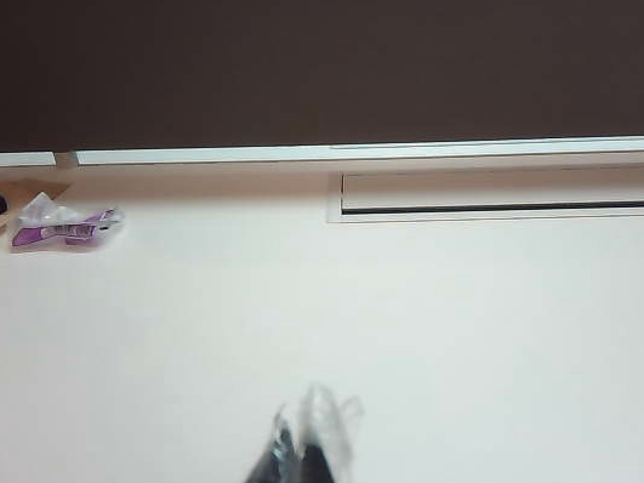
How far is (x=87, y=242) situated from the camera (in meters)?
0.493

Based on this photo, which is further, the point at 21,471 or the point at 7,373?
the point at 7,373

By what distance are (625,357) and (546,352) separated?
0.046 metres

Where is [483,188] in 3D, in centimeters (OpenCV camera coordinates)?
(16.1, -5.3, 54.2)

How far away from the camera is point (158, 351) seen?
1.188 ft

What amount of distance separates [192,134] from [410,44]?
24.5 centimetres

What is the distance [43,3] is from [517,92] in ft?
1.516

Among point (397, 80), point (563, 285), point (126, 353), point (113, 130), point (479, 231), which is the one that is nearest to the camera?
point (126, 353)

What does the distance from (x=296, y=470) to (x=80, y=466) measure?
11.0cm

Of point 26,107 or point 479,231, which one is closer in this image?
point 479,231

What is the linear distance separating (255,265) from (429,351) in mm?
165

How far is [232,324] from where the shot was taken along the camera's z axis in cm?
38.0

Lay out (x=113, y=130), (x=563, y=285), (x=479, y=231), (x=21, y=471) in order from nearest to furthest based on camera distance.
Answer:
(x=21, y=471) → (x=563, y=285) → (x=479, y=231) → (x=113, y=130)

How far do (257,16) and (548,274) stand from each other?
1.143 feet

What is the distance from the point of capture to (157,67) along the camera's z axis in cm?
55.0

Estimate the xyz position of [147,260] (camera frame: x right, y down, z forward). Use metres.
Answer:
(-0.143, 0.015, 0.461)

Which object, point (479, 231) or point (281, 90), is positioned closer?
point (479, 231)

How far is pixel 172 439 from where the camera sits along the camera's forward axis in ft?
0.983

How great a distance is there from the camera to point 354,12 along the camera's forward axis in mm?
513

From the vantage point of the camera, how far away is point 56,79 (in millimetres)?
560

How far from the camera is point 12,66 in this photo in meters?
0.554

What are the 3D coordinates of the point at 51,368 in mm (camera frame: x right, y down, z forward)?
(-168, 79, 355)

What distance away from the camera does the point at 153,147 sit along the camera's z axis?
1.978 feet
